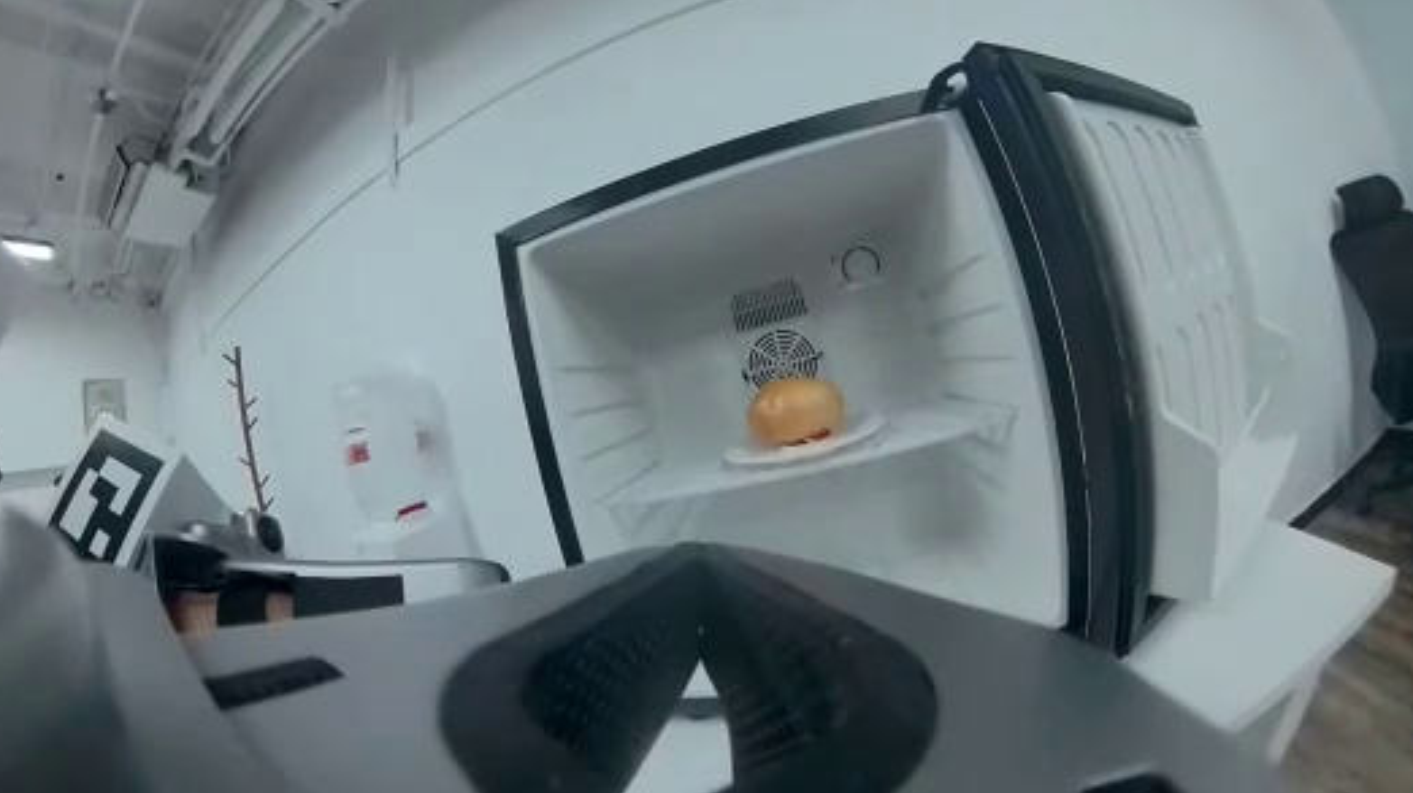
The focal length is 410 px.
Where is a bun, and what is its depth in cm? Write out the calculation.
Location: (797, 410)
Endpoints: (748, 412), (843, 412)
Span in pixels = 843 - 748 = 95 px
Real span ≈ 8.8 cm
Distance from the camera = focal length · real span / span in pixels = 410 · 8.8 / 95 = 38.0 cm
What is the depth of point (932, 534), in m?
0.43
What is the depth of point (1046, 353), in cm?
23.9
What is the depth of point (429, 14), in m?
1.30
